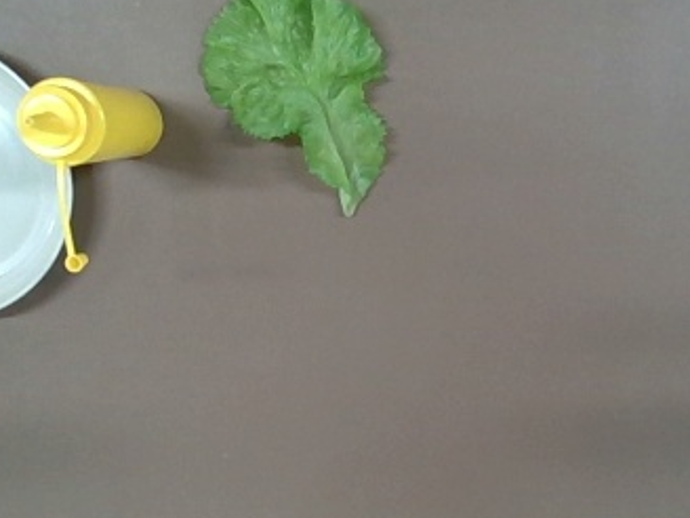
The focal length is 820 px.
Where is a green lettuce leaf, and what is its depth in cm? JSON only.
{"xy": [291, 55], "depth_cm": 56.4}
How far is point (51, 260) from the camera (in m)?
0.591
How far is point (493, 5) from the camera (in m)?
0.567
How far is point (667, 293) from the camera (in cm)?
61.1
